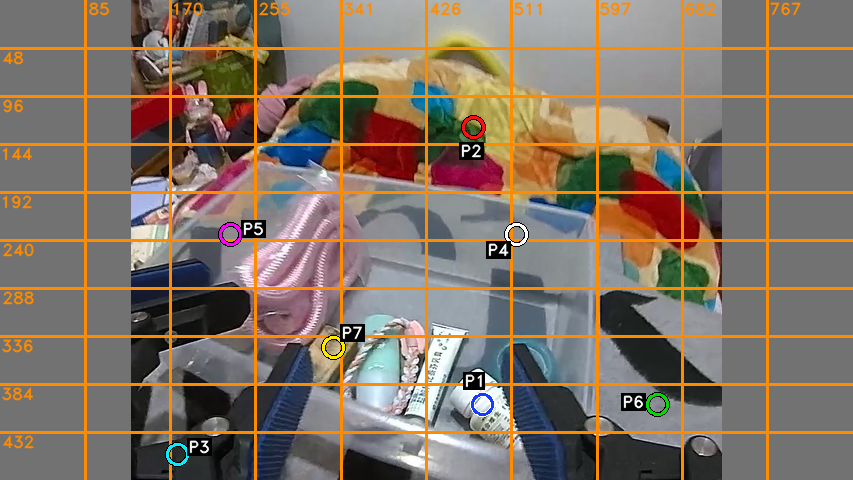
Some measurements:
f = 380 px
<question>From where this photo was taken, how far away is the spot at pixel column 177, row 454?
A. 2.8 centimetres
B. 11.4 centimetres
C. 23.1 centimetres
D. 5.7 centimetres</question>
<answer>D. 5.7 centimetres</answer>
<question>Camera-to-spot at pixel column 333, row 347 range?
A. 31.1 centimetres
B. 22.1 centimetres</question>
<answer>B. 22.1 centimetres</answer>
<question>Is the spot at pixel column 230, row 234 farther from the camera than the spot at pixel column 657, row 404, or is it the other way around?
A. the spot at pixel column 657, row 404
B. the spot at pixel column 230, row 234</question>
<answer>B. the spot at pixel column 230, row 234</answer>
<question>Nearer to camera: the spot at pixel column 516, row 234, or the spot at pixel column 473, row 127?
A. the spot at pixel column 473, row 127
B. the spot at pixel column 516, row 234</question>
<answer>B. the spot at pixel column 516, row 234</answer>
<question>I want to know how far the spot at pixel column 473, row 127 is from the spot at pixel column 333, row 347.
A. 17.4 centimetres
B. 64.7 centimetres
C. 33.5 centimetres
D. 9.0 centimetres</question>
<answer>B. 64.7 centimetres</answer>
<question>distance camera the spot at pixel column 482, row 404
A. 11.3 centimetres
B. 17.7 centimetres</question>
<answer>B. 17.7 centimetres</answer>
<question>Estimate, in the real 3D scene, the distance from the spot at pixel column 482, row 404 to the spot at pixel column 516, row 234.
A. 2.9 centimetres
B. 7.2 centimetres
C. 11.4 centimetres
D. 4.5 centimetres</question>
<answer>C. 11.4 centimetres</answer>
